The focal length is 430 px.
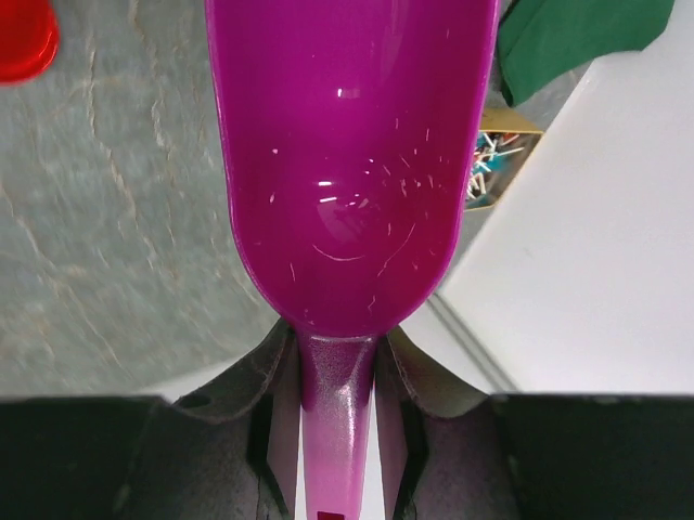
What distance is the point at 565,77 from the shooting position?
52.6 cm

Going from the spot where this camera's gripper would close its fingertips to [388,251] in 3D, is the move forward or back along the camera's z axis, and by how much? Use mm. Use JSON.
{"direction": "back", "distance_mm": 38}

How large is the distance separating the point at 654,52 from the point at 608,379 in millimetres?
435

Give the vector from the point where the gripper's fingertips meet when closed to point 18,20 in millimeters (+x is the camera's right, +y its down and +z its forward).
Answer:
(-165, -145, 67)

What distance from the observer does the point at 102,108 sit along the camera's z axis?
0.275 meters

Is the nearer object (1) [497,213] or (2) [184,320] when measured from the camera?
(2) [184,320]

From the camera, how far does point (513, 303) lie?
72.0 cm

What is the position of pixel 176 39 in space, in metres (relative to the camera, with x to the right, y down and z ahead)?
(-0.108, -0.142, 0.268)

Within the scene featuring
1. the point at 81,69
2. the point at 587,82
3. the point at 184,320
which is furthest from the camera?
the point at 587,82

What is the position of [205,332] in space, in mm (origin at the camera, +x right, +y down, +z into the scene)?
(-171, 87, 519)

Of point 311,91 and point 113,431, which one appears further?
point 311,91

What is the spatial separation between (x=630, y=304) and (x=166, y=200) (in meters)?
0.587

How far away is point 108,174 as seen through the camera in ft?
1.015

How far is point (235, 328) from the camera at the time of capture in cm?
55.0

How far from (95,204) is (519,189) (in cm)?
58.5

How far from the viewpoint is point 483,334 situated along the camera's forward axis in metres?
0.789

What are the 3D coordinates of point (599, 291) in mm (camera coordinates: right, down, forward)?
(362, 44, 599)

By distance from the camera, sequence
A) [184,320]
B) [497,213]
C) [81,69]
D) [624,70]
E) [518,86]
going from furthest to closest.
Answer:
[497,213] > [624,70] > [184,320] > [518,86] > [81,69]

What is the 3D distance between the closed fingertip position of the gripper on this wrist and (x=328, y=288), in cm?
3.9

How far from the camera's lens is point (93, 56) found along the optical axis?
251 millimetres

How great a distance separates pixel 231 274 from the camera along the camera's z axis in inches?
18.33

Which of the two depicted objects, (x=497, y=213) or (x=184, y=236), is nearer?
(x=184, y=236)

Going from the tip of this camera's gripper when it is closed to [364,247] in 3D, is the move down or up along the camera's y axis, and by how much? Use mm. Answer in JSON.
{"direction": "up", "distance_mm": 24}

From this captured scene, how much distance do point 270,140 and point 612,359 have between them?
66.3 centimetres

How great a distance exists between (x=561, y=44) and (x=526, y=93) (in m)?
0.056

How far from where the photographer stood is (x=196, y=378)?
59.0cm

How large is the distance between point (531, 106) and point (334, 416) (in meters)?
0.533
